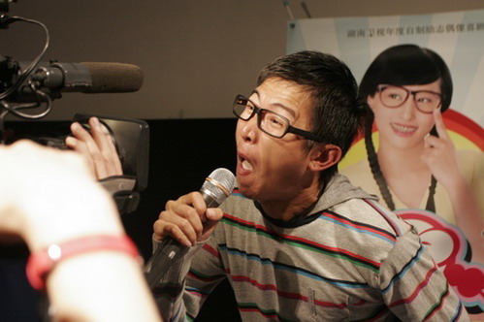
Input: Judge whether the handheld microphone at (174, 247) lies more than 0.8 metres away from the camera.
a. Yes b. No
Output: a. Yes
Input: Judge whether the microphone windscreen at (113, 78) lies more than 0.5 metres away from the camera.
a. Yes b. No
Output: a. Yes
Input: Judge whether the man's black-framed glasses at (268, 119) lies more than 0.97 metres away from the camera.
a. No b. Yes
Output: b. Yes
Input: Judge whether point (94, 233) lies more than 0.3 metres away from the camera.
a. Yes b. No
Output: a. Yes
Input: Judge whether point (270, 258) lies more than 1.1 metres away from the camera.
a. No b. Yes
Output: b. Yes
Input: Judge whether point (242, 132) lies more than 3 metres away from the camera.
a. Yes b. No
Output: b. No
